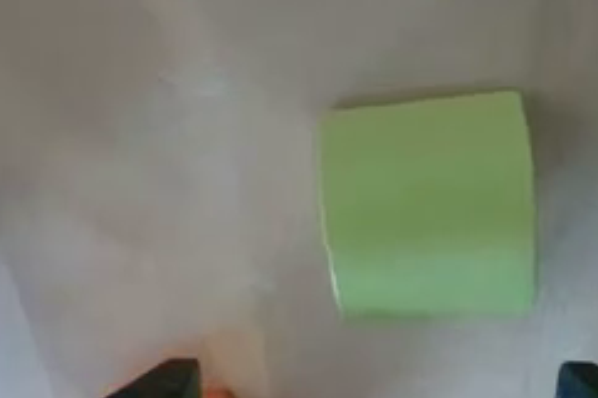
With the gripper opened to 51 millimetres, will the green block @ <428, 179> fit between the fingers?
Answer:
Yes
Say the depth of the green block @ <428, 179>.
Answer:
It's 105 millimetres away.
